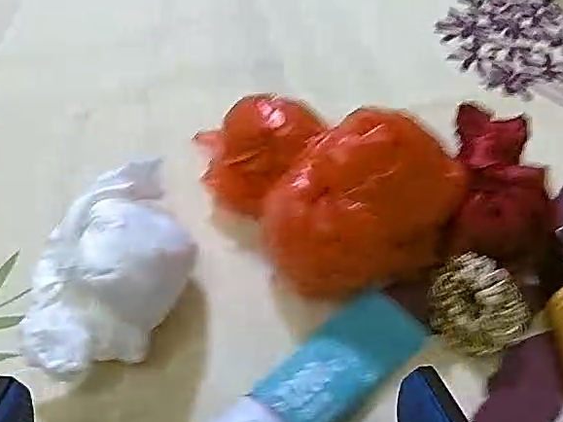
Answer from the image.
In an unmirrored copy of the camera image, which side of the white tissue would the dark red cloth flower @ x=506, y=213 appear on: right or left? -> right
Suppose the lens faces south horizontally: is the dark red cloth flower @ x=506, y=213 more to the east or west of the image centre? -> west
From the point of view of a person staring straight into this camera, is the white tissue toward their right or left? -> right
